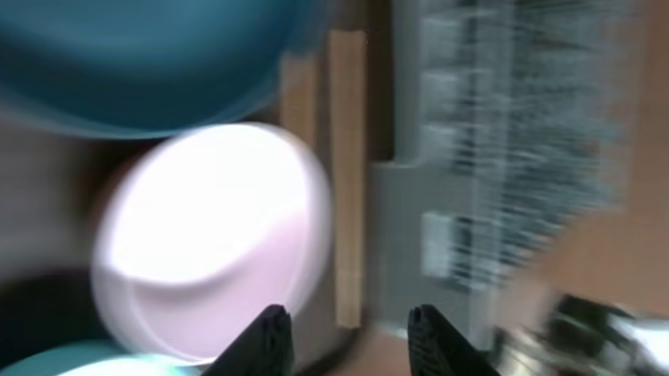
Prompt: How far is the spot at pixel column 441, row 335 from the spot at pixel column 61, row 111? (Unit: mm)
Response: 151

Prompt: How far is the spot at pixel column 367, row 212 from the spot at pixel column 101, row 172? (Unit: mm)
Response: 206

Prompt: How far is the spot at pixel column 105, row 283 from the spot at pixel column 600, row 88? (Unit: mm)
Response: 719

Prompt: Would you say the spot at pixel column 480, row 290 or the spot at pixel column 61, row 111 is farther from the camera?
Response: spot at pixel column 480, row 290

Prompt: Distance of the spot at pixel column 105, row 283 from the lens? (Unit: mm)
Response: 206

